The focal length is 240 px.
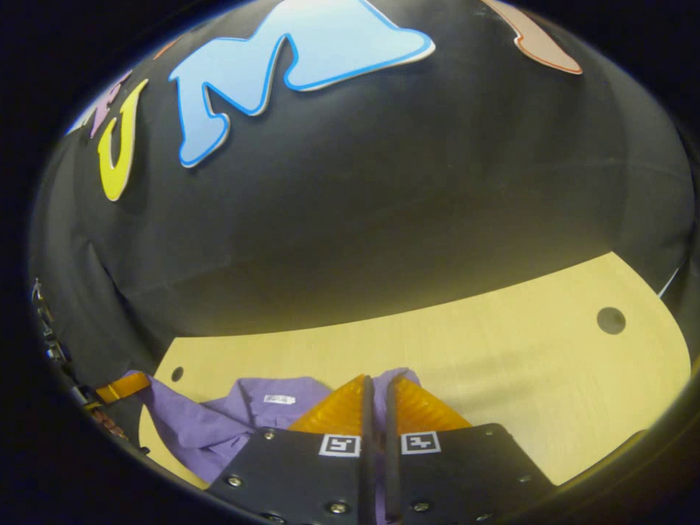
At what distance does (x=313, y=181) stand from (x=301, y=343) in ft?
0.97

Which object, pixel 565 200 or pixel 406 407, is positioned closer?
pixel 406 407

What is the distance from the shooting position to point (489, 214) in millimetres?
238

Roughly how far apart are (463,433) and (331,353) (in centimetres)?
30.6

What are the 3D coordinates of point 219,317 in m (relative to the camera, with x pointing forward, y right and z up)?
(0.437, -0.283, -0.130)

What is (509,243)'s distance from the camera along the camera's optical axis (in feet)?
0.85

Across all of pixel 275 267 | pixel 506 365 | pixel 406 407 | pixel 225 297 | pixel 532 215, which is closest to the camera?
pixel 406 407

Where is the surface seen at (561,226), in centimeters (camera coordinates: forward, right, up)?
(22.7, 29.5, 6.2)

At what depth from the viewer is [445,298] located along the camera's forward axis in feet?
1.07

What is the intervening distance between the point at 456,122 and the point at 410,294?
262 millimetres

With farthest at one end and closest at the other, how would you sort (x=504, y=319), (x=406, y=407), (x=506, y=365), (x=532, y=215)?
1. (x=504, y=319)
2. (x=532, y=215)
3. (x=506, y=365)
4. (x=406, y=407)

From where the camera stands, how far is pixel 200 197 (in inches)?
10.99

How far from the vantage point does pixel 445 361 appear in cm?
25.0

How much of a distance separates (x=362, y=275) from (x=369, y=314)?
0.09m

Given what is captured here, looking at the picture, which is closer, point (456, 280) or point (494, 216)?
point (494, 216)

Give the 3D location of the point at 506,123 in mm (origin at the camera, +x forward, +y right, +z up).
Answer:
(167, 161, 174)

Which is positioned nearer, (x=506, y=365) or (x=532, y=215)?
(x=506, y=365)

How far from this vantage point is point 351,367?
0.30 metres

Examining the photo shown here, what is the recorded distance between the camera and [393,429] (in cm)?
7.0

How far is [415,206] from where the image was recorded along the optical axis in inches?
9.72

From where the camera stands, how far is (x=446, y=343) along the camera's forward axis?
0.891 ft

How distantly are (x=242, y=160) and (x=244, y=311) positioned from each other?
30.3 cm

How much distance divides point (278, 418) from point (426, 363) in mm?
229
